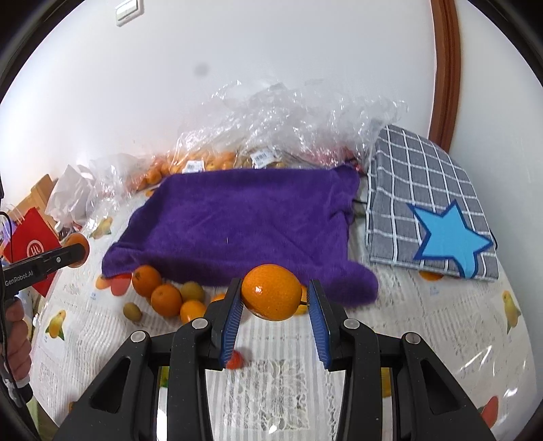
Would a small pan to the left move the blue star @ 449,239 closer to the edge of the picture? Format: JSON
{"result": "yes"}
Which word wrongly describes where the large orange @ 146,277 is relative to the smooth orange fruit @ 270,290, right or left? Format: JSON
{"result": "right"}
Would pushing the blue star @ 449,239 to the left, as seen from the camera, move it toward the large orange @ 146,277? Format: JSON
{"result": "yes"}
If they were exactly equal in size, which would fill less of the frame: the smooth orange fruit @ 270,290 or the blue star @ 449,239? Format: JSON
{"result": "the blue star"}
Imagine walking toward the camera from a point far beyond both objects along its line of sight. Which would you reach first, the smooth orange fruit @ 270,290 or the large orange @ 146,277? Format: JSON
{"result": "the large orange"}
